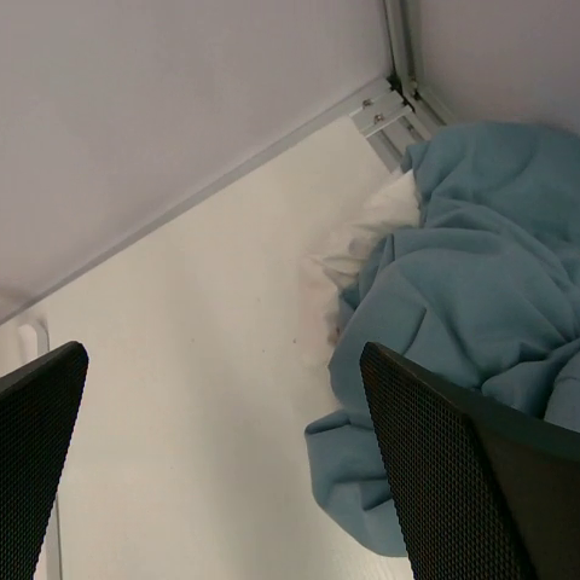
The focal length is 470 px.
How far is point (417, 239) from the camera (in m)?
0.32
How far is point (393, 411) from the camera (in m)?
0.12
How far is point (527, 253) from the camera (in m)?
0.29
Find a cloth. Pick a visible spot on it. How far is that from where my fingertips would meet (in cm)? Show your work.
Where the fingertips would meet: pixel (225, 346), depth ≈ 14.9 cm
Cloth: pixel (329, 268), depth ≈ 40.0 cm
Forward = object depth - fingertip depth = 40.0 - 14.9 = 25.1 cm
Right of the fingertips ≈ 8.6 cm
Down from the fingertips ≈ -3.7 cm
Distance = √(forward² + right² + down²) = √(25.1² + 8.6² + (-3.7)²) = 26.8 cm
